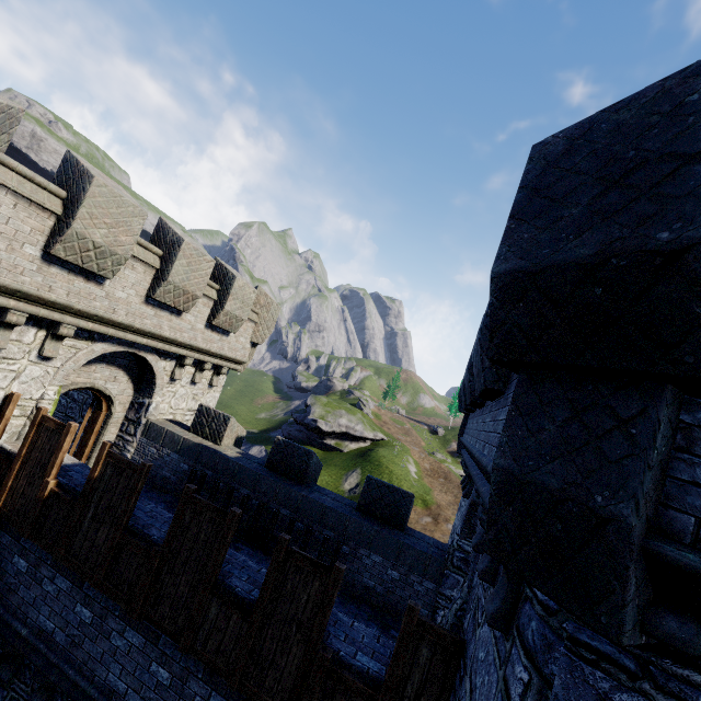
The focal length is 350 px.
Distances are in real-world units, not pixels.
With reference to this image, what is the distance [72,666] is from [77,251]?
7741 millimetres

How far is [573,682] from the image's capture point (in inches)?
88.2

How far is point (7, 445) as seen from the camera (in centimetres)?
774

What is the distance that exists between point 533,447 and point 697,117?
202 centimetres

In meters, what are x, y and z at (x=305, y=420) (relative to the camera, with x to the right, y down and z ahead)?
(-6.73, 10.29, 51.88)

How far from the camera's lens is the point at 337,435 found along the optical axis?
173ft

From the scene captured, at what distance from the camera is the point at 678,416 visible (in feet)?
6.26

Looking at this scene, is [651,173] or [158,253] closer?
[651,173]

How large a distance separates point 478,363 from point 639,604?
10.7ft

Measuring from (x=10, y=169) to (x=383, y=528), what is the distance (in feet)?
35.3

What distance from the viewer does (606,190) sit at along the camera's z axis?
215cm

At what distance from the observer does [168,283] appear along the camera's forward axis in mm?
9461

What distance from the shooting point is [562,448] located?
7.10 ft

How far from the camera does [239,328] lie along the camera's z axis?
1298 cm

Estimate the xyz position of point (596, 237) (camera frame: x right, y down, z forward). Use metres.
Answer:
(1.47, -0.68, 2.09)

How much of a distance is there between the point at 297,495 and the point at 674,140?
9546 millimetres

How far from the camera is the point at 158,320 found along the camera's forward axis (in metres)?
10.1

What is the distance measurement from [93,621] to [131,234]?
774 cm

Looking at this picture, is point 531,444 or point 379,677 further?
point 379,677

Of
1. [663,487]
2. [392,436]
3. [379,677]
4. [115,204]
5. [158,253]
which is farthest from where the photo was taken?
[392,436]

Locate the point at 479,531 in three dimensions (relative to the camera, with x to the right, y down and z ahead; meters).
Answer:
(1.91, 2.70, 5.21)

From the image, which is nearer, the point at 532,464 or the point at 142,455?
the point at 532,464

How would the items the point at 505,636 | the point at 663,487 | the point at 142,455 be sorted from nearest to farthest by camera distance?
the point at 663,487
the point at 505,636
the point at 142,455
